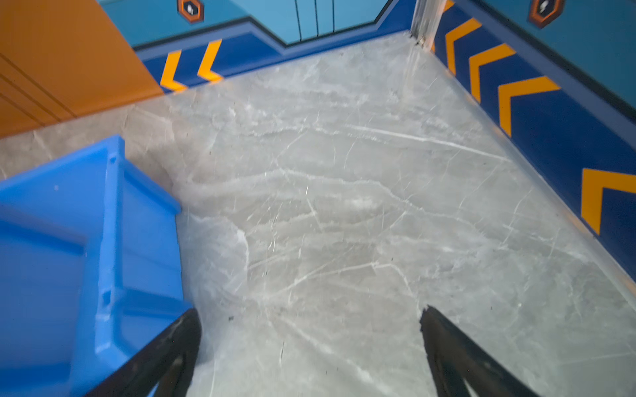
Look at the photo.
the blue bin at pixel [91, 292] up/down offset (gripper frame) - Down: 5.6 inches
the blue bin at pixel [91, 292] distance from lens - 11.0 inches
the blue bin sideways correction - Left: 10.7 inches
